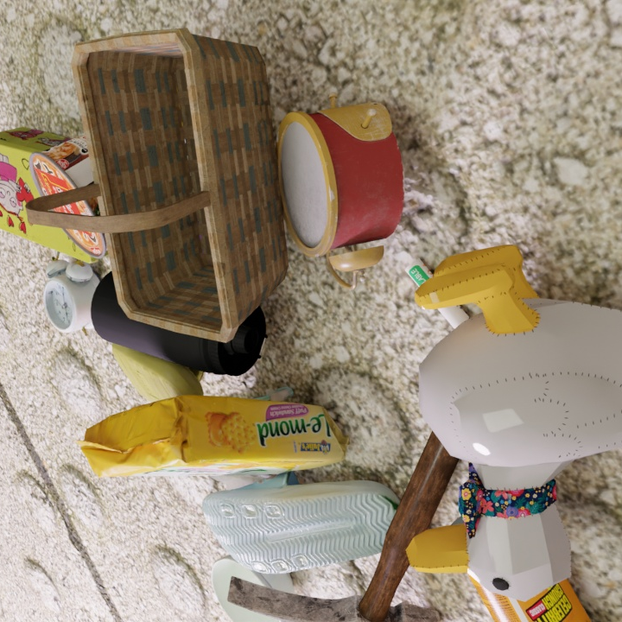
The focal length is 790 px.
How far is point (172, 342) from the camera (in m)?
0.784
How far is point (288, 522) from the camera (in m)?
0.834
